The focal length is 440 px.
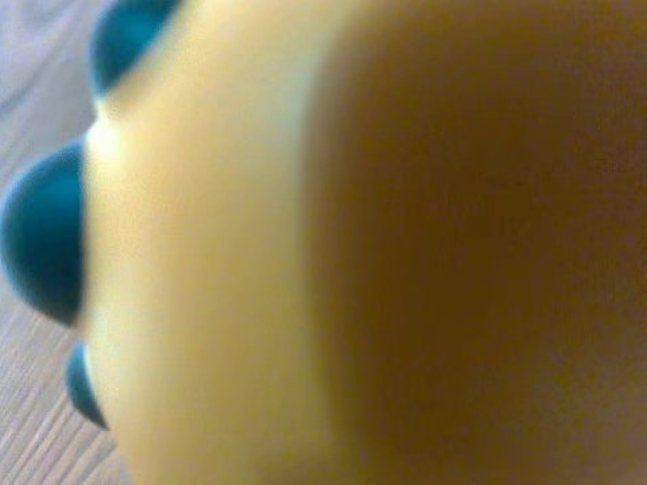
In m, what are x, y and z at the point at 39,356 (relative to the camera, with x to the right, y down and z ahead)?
(-0.220, 0.089, 0.324)

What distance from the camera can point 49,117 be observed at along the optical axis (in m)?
0.327

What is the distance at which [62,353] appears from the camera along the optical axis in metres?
0.322

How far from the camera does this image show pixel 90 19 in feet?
1.062

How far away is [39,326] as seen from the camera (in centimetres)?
32.4

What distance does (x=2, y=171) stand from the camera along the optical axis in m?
0.333

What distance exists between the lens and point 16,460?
32.5cm

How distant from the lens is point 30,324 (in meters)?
0.326

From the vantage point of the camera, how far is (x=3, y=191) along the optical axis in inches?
13.07

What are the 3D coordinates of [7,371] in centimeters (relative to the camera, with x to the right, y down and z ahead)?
(-25.0, 10.2, 32.8)

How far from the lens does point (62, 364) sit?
32.2 cm
